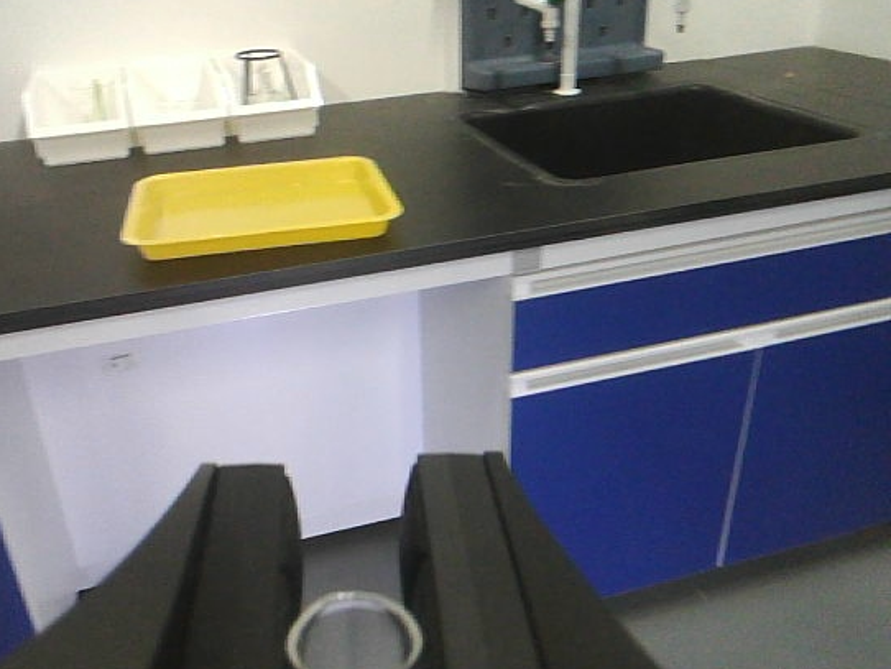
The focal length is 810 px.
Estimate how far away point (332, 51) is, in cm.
156.8
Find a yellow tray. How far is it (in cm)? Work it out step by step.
Position in the image: (263, 206)
Edge pixels: (125, 220), (391, 192)
Span in the image = sqrt((391 - 125)^2 + (220 - 192)^2) = 267 px
Actual span ≈ 33.4 cm
Distance = focal length * actual span / span in the image = 810 * 33.4 / 267 = 101.3 cm
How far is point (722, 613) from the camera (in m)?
1.376
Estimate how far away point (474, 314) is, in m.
1.174
